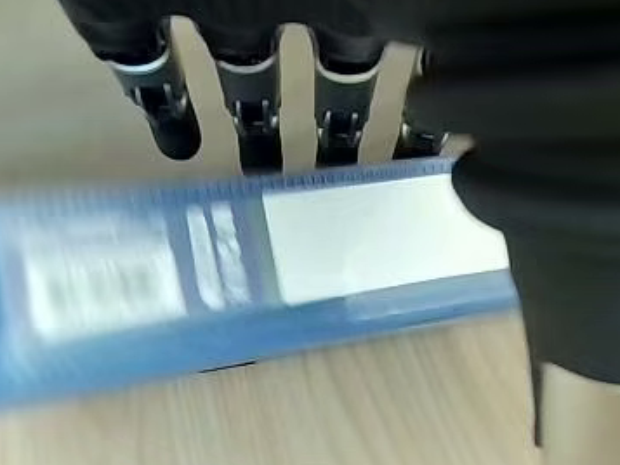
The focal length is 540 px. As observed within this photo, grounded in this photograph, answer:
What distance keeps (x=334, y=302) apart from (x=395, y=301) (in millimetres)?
16

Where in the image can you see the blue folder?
(77,292)

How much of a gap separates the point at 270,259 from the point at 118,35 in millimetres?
53

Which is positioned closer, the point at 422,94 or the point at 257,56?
the point at 422,94

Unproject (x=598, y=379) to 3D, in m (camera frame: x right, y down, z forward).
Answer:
(0.036, 0.018, 0.066)

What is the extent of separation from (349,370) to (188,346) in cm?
20.8

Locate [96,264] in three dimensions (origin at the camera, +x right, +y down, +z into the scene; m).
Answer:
(-0.045, 0.007, 0.113)

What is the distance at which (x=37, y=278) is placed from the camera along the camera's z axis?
10.8 cm

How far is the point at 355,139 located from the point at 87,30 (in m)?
0.101

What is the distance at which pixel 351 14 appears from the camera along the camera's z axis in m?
0.075

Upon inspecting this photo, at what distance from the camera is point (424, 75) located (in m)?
0.064

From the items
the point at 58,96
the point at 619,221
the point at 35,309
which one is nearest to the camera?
the point at 619,221

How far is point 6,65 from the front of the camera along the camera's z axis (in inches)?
8.04

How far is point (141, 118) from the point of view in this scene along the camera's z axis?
9.30 inches

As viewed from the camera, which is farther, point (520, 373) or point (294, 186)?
point (520, 373)

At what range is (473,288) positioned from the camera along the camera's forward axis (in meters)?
0.141

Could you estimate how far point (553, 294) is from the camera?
6.3cm

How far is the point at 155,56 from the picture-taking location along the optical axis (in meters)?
0.127
